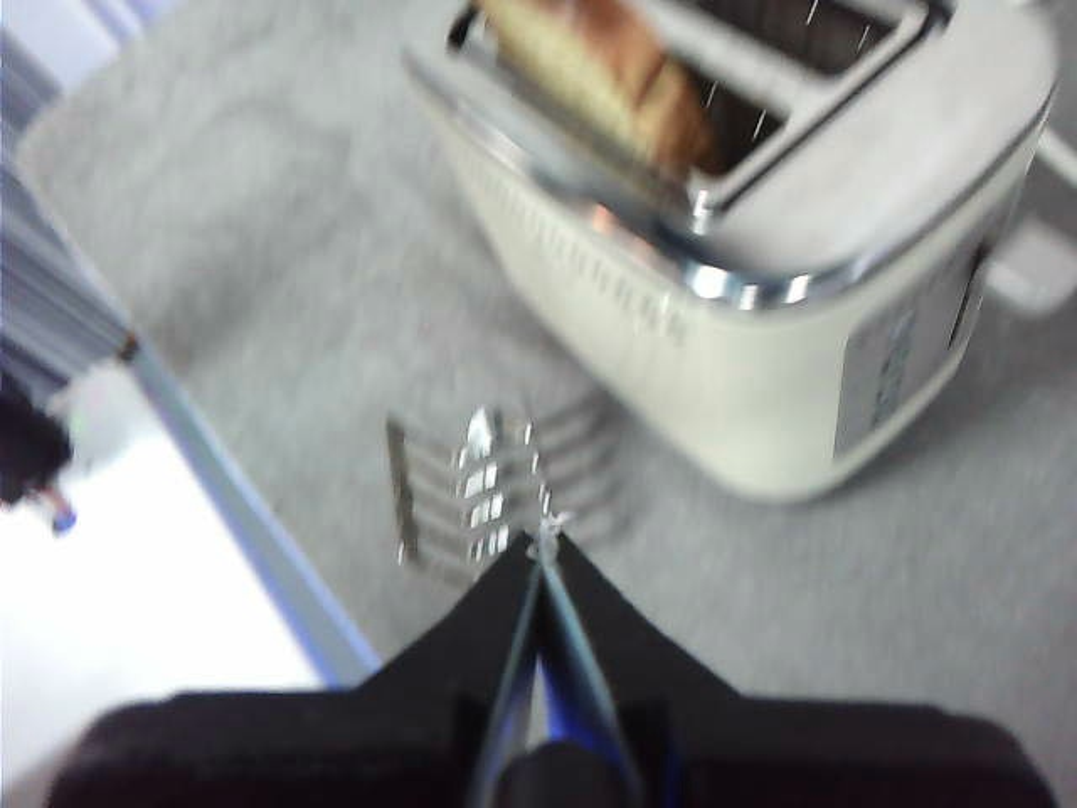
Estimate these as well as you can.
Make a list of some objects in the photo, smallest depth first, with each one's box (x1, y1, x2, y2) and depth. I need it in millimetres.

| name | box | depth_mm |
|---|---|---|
| cream toaster | [407, 0, 1057, 502] | 233 |
| bread slice | [478, 0, 719, 175] | 247 |

